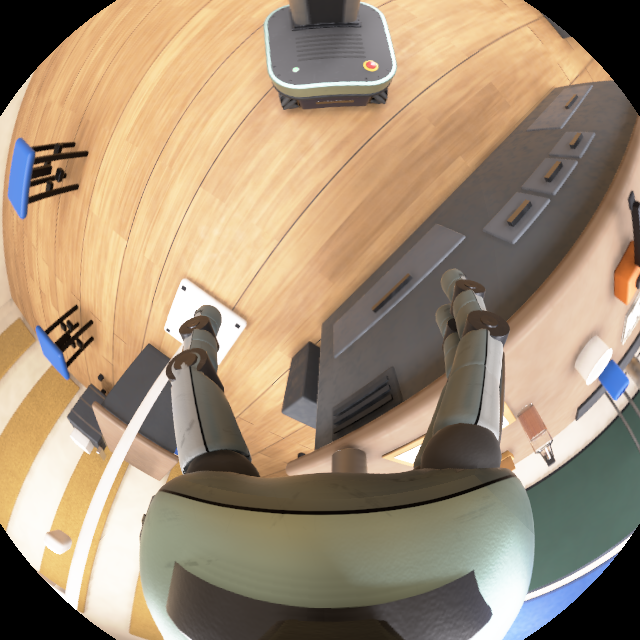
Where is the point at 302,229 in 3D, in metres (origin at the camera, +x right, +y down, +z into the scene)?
(-0.076, -0.394, 0.940)

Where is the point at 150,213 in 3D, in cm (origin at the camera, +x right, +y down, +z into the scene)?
(-88.7, -55.7, 87.3)

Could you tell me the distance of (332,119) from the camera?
2.205 feet

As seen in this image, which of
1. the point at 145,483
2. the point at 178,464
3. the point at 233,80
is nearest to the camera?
the point at 233,80

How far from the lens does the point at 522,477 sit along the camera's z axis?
1.559 m

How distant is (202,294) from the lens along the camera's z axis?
1079mm

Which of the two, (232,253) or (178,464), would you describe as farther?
(178,464)

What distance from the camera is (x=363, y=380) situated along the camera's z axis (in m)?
0.630

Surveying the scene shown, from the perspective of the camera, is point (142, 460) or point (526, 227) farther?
point (142, 460)

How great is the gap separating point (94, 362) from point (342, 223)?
9.081 ft

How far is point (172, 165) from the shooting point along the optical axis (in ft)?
2.467

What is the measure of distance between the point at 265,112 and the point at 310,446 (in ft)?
8.003

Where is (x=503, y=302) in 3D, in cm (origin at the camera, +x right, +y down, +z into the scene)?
(38.1, -3.6, 36.7)

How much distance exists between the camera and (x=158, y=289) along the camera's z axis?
43.82 inches

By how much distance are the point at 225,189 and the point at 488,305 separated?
105.1 cm

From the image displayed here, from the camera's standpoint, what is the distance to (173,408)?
63 millimetres

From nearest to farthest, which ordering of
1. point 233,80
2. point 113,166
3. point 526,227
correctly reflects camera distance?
1. point 526,227
2. point 233,80
3. point 113,166

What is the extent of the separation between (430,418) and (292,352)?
1022 millimetres

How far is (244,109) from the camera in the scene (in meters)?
0.637

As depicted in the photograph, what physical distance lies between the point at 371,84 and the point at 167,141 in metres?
0.934

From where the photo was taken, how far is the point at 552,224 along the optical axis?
0.298 meters

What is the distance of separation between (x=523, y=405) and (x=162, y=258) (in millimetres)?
1578

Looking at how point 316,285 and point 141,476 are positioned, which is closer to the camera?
point 316,285
